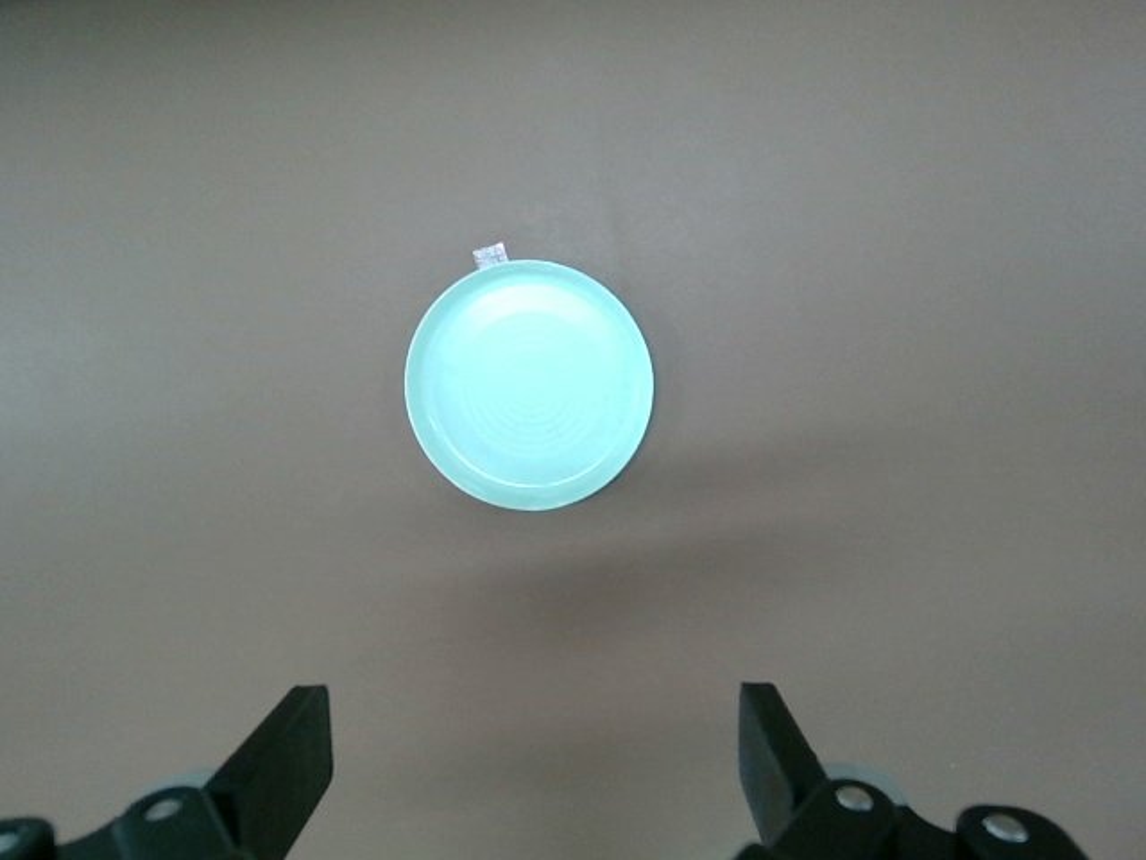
### Give three numbers, x, y, z, in cm: the position of the small white tag relative to the camera, with axes x forward, y left, z up.
51.6, 6.5, 13.6

